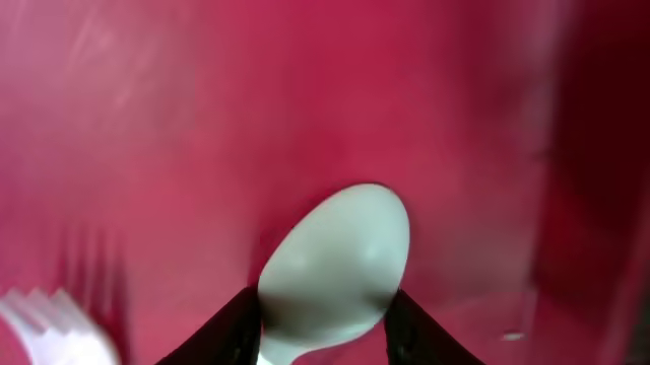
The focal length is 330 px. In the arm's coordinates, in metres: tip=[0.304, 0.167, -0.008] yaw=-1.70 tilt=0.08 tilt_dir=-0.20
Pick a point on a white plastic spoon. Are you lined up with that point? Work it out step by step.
White plastic spoon: pixel (332, 272)
Spot straight below the gripper: (321, 302)
Offset right in the image: about 0.002 m
Offset up in the image: about 0.014 m
Image right, in the arm's axes = (cos(yaw), sin(yaw)) = (cos(-1.70), sin(-1.70)) = (-0.129, -0.992)
Image up, in the arm's axes = (-sin(yaw), cos(yaw)) = (0.992, -0.129)
Move = offset right * image right + offset up * image up = 0.002 * (-0.129, -0.992) + 0.014 * (0.992, -0.129) = (0.014, -0.004) m
New position = tip + move = (0.304, 0.167) + (0.014, -0.004) = (0.318, 0.163) m
Length of the move = sqrt(0.014^2 + (-0.004)^2) = 0.015 m
Lined up (within 0.02 m)? 0.015 < 0.02, so yes
